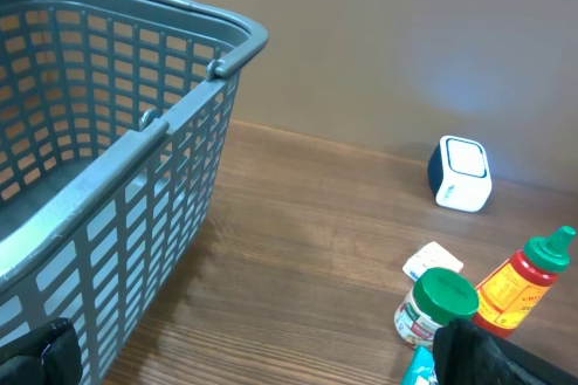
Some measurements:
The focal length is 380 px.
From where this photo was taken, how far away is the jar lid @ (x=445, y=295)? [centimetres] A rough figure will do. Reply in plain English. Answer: It's about 42 centimetres away.
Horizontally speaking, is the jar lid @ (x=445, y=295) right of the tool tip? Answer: yes
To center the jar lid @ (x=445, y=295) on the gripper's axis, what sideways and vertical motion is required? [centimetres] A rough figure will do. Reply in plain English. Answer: You'd move 20 centimetres right and 20 centimetres down.
